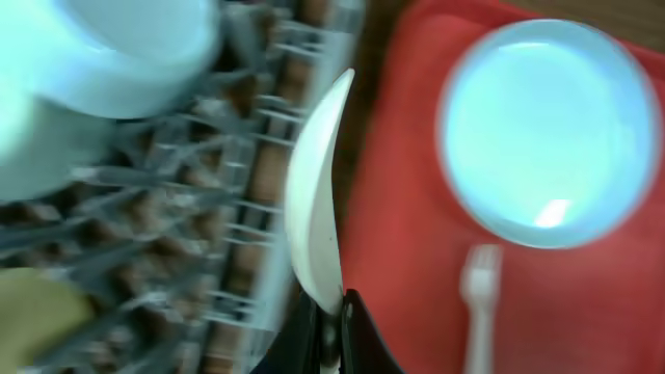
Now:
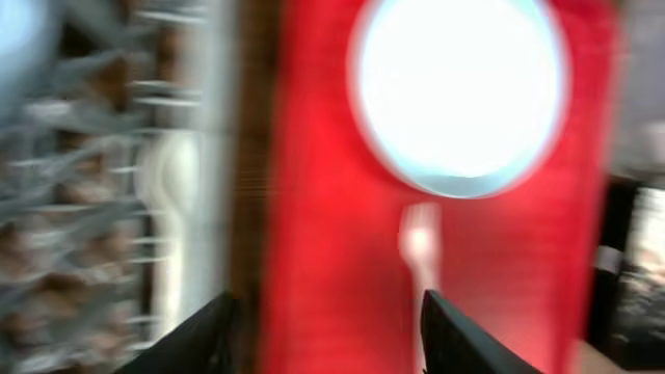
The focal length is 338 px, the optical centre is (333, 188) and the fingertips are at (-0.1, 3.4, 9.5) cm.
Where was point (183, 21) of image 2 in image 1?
[305, 54]
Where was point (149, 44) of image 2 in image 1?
[273, 67]
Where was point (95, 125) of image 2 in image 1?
[222, 125]
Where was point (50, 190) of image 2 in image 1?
[177, 171]
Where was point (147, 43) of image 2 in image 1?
[272, 66]
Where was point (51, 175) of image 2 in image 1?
[180, 157]
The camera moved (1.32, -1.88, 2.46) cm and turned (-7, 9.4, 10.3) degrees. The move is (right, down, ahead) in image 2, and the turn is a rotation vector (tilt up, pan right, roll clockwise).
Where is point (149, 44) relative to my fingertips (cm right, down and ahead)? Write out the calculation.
Same point in image 1: (273, 67)
Lens distortion: small, but the parallax is too slight for a reliable depth
Depth by eye ~ 20.8 cm
Right of the camera ~ -11.5 cm
Down from the camera ~ -9.0 cm
From the fingertips = (right, down, depth) - fingertips = (-11.5, -9.0, 20.8) - (-0.1, 3.4, 9.5) = (-11.4, -12.4, 11.3) cm
Would the fingertips close on that exact spot? no
